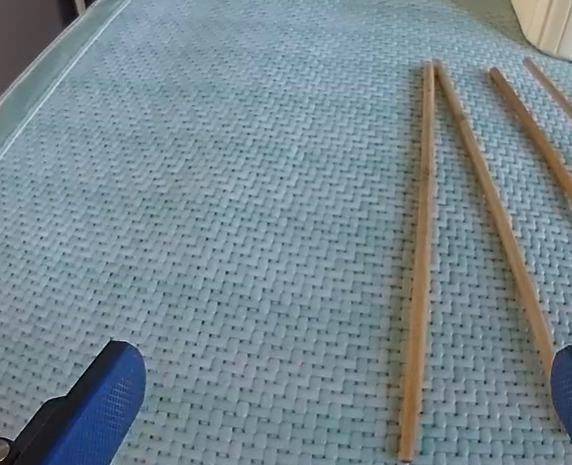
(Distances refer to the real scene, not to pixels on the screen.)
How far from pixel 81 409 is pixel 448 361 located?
0.417 ft

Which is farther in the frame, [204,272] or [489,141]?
[489,141]

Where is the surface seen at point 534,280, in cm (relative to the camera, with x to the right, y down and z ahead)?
(10.2, 2.1, 18.4)

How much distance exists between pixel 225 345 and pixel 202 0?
0.973 ft

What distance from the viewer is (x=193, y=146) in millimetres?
245

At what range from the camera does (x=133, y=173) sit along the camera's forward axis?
23.5 cm

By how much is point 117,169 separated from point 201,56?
4.31 inches

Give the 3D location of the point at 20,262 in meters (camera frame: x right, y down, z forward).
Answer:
(-0.121, 0.015, 0.200)

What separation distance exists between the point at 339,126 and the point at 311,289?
102 millimetres

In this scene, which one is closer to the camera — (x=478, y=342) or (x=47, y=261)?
(x=478, y=342)

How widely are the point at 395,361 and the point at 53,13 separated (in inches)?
37.34

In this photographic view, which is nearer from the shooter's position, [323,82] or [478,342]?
[478,342]

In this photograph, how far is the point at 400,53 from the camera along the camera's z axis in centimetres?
29.9

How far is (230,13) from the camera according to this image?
34.2 centimetres

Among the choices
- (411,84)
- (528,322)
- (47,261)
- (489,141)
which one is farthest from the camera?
(411,84)

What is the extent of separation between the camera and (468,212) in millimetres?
210

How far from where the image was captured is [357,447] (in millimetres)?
146

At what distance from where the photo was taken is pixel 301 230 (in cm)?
20.8

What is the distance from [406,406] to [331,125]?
0.153 metres

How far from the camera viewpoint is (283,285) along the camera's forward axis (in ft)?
0.625

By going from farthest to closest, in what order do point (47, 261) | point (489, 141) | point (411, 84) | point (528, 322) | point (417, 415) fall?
point (411, 84) > point (489, 141) > point (47, 261) > point (528, 322) > point (417, 415)

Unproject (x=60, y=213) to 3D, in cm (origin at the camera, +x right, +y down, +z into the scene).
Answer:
(-10.9, -0.8, 21.8)

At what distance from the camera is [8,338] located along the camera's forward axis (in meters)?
0.175
